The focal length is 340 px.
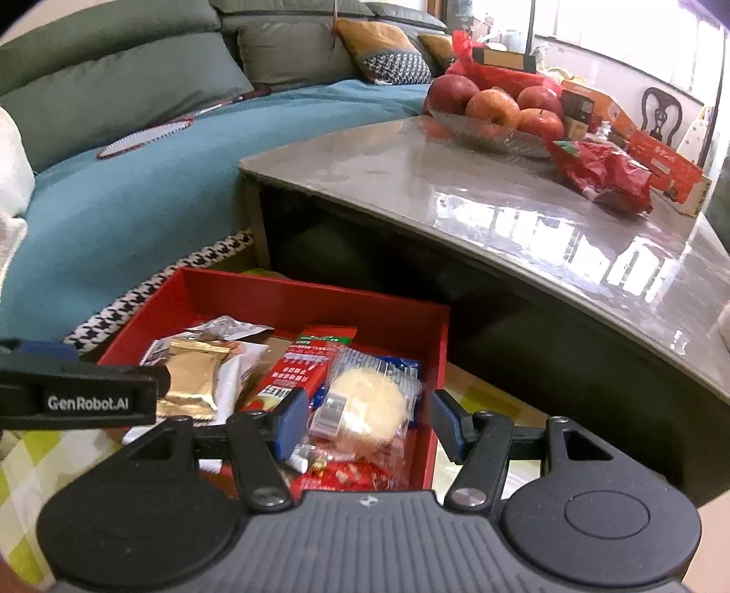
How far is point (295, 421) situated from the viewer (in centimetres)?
11.2

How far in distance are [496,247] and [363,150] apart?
23.9cm

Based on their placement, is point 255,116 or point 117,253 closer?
point 117,253

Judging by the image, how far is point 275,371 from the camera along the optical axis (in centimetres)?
29.3

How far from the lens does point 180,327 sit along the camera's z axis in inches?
13.46

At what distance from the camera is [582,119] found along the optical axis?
403mm

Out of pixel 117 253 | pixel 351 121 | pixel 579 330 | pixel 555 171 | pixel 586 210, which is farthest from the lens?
pixel 351 121

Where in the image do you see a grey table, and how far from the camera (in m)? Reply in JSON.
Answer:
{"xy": [525, 205], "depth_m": 0.292}

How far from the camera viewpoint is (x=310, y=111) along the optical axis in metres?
0.535

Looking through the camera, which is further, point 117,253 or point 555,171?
point 555,171

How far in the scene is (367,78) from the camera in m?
1.068

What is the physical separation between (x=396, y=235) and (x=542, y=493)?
24.4cm

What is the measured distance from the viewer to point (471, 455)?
0.236ft

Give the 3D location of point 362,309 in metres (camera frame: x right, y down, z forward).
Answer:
(-0.005, -0.006, 0.312)

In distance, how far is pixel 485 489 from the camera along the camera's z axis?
0.058m

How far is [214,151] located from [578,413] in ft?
1.632

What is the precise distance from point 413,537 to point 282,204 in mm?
361

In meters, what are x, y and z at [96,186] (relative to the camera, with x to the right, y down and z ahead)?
(-0.356, -0.169, 0.314)
